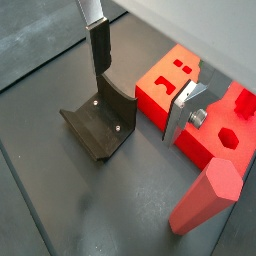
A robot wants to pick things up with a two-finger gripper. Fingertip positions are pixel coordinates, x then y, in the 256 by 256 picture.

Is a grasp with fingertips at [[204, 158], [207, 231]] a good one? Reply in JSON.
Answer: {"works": true}

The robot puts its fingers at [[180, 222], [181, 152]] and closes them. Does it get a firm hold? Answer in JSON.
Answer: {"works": false, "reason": "slips"}

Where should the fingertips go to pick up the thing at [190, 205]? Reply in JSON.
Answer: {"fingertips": [[191, 165], [230, 224]]}

